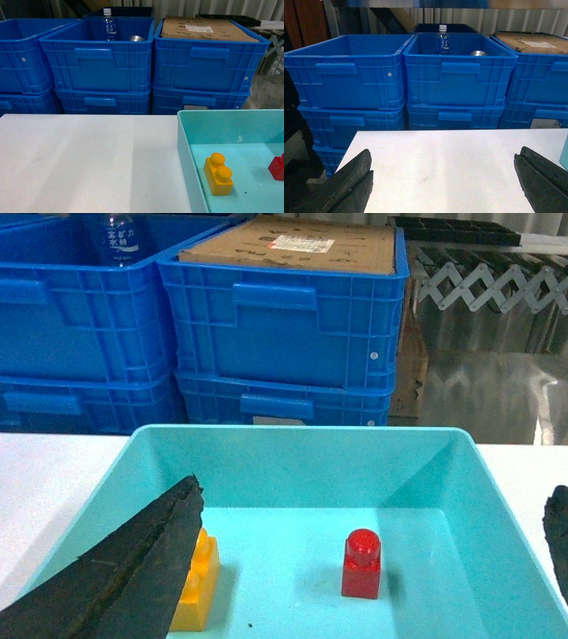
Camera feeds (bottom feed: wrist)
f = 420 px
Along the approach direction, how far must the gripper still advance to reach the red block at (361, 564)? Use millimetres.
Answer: 149 millimetres.
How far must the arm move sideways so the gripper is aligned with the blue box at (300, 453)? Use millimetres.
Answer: Left: 48 millimetres.
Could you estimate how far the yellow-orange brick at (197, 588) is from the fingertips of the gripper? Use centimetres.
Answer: 26.4 centimetres.
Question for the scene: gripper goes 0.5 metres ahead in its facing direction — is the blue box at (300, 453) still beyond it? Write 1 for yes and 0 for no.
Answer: 0
